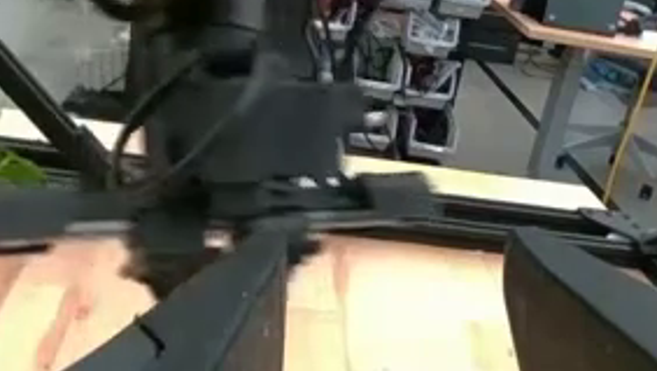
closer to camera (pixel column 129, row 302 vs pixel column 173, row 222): pixel column 173, row 222
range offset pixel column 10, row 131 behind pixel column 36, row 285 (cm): 14.7
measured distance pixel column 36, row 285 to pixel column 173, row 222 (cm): 30.0
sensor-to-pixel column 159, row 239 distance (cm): 27.3
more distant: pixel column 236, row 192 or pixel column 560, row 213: pixel column 560, row 213
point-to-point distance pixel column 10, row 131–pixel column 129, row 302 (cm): 24.4
